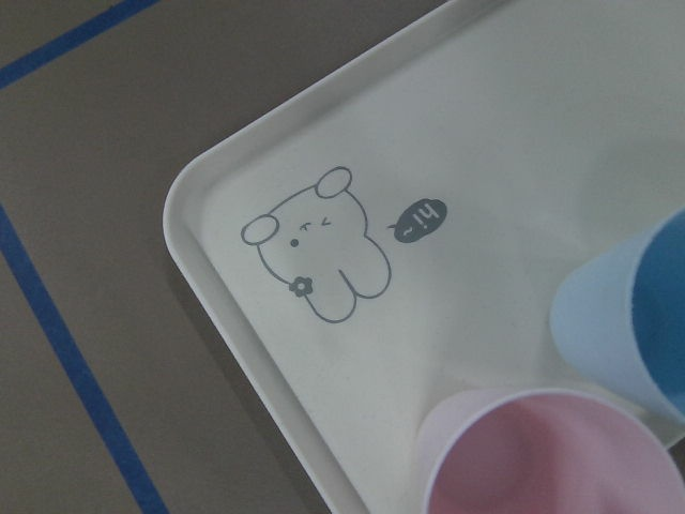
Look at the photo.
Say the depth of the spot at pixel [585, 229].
236 millimeters
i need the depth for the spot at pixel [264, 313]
229 millimeters
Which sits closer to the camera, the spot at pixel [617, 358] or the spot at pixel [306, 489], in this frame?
the spot at pixel [617, 358]
